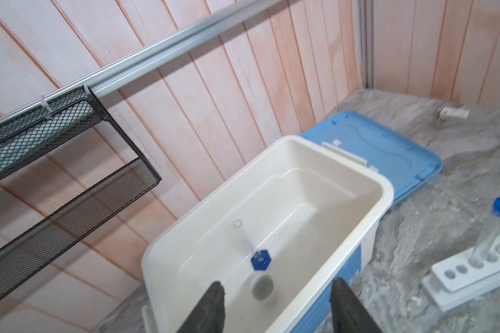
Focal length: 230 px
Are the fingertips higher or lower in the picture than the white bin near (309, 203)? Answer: lower
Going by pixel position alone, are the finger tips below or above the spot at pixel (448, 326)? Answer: above
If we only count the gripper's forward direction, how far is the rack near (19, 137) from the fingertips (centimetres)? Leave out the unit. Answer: 16.6
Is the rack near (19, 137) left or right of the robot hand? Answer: left
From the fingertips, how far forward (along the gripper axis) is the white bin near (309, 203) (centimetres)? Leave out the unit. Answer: 36.6
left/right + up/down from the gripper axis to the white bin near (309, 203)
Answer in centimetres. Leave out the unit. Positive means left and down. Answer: [-8.0, 22.5]
